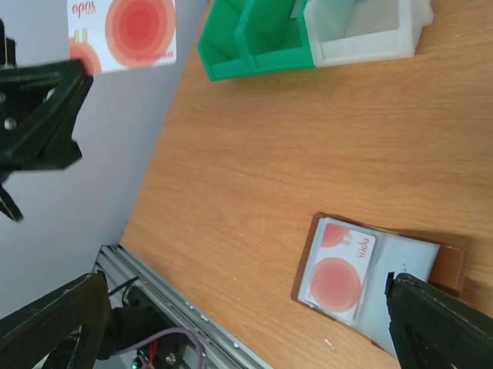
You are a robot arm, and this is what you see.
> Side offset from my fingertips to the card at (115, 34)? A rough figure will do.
Looks like 8 cm to the left.
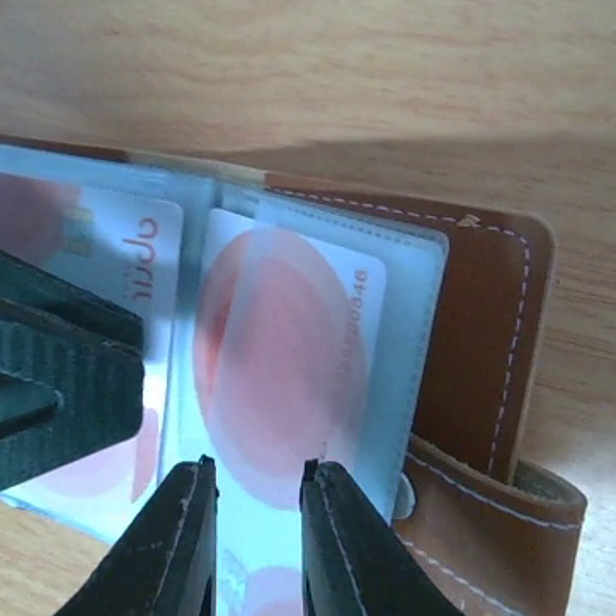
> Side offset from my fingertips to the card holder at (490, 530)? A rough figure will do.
Looks like 3 cm to the right.
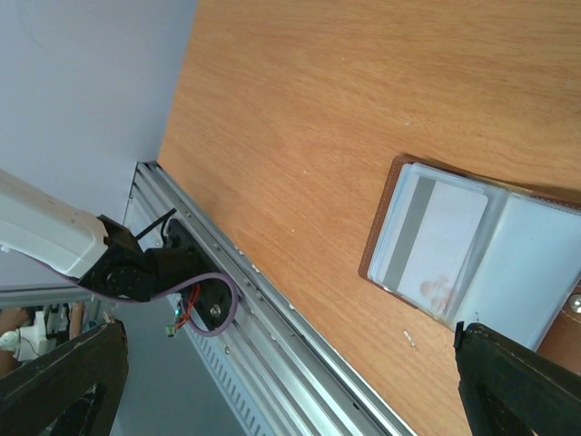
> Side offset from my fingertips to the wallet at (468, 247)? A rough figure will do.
Looks like 11 cm to the right.
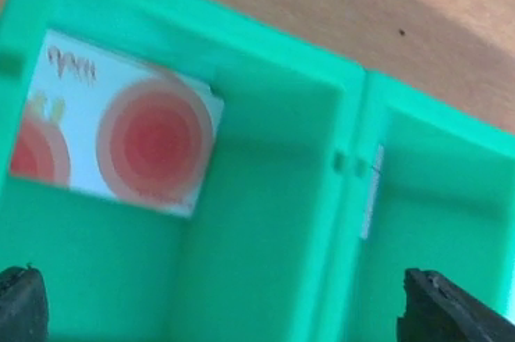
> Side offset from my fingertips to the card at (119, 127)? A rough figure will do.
Looks like 4 cm to the left.
